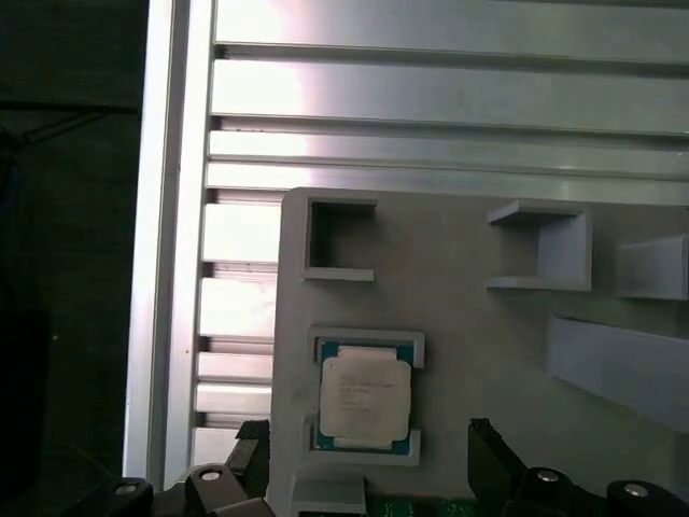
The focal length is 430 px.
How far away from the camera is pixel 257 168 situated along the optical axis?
23.2cm

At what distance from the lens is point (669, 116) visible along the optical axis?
23.1 cm

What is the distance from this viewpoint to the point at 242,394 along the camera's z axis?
0.23 meters

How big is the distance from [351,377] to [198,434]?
0.09 meters

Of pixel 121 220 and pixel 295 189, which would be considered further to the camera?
pixel 121 220

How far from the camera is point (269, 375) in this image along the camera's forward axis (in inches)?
8.97

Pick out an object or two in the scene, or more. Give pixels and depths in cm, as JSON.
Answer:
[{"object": "cpu", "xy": [366, 395], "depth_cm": 20.5}]

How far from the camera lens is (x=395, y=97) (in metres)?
0.23

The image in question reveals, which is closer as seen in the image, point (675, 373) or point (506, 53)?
point (675, 373)

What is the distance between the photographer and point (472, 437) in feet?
0.45

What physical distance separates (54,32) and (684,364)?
1446 mm

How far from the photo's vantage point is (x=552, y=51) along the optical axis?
23.2cm

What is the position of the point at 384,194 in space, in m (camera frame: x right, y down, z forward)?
(0.022, -0.036, 0.225)

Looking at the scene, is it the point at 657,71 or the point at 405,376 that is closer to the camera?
the point at 405,376

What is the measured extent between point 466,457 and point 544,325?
79mm

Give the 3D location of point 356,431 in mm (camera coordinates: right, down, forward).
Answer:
(7, 81, 205)

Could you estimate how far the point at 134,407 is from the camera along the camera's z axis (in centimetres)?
22.7

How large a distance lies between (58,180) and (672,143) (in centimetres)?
125.1
